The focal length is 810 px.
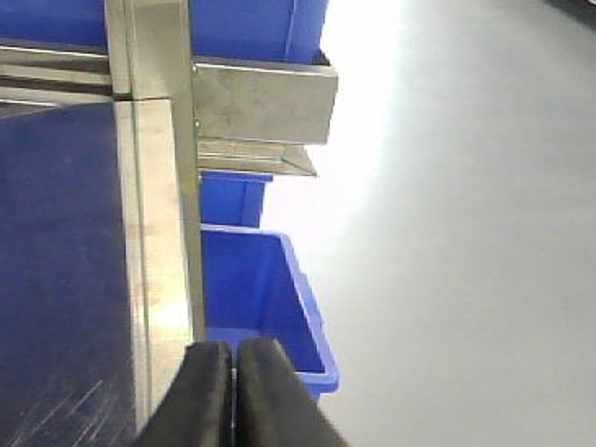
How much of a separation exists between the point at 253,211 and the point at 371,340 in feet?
1.385

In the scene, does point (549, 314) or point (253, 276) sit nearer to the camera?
point (253, 276)

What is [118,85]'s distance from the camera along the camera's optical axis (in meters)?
0.620

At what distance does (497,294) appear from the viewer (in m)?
1.754

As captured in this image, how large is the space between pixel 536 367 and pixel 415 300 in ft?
0.917

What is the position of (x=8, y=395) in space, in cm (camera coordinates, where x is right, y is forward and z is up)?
(-12.1, 33.2, -7.2)

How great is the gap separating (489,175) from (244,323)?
1.152 meters

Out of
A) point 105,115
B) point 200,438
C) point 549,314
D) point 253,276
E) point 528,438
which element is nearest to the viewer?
point 200,438

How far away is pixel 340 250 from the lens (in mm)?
1892

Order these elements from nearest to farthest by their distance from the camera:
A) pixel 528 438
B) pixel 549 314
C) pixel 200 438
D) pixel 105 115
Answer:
pixel 200 438
pixel 105 115
pixel 528 438
pixel 549 314

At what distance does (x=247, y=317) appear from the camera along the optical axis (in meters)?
1.303

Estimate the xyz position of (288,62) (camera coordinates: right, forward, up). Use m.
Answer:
(-0.009, 0.710, 0.142)

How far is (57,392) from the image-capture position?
0.335m

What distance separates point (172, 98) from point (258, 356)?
53.8 cm

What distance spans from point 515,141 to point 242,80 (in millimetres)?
1900

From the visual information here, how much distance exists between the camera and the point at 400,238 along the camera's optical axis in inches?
76.50

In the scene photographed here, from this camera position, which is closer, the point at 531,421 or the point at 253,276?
the point at 253,276

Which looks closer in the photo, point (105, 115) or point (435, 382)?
point (105, 115)

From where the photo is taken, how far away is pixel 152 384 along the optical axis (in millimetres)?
342

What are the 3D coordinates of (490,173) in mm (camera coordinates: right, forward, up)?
(520, 2255, 137)

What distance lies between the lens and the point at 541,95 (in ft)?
9.099

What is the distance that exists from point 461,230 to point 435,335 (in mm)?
427

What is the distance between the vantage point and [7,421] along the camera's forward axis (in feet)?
1.046
